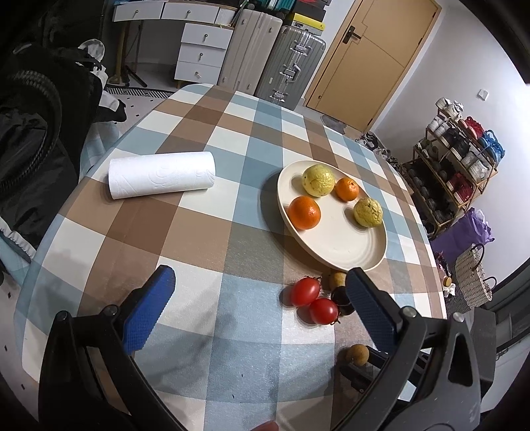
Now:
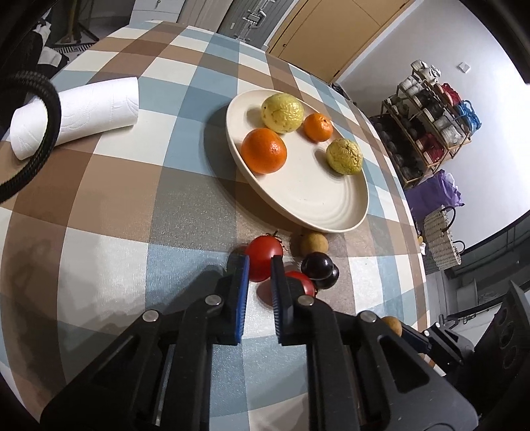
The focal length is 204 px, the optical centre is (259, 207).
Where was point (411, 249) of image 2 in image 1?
[431, 288]
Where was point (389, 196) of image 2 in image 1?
[412, 242]
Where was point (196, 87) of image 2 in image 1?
[251, 157]
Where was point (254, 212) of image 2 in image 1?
[296, 257]
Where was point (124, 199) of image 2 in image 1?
[205, 242]
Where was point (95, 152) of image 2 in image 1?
[180, 205]
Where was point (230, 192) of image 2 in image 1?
[279, 242]
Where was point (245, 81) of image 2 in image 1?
[289, 149]
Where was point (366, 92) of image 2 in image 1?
[398, 138]
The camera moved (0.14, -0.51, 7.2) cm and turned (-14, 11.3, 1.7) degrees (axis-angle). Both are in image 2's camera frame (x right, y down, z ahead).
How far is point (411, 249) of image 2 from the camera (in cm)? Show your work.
Match in image 1: (431, 288)
Lens distortion: too large to triangulate
Depth ~ 31.5 cm
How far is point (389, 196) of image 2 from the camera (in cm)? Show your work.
Match in image 1: (412, 242)
Lens distortion: too large to triangulate
Depth ~ 34.7 cm
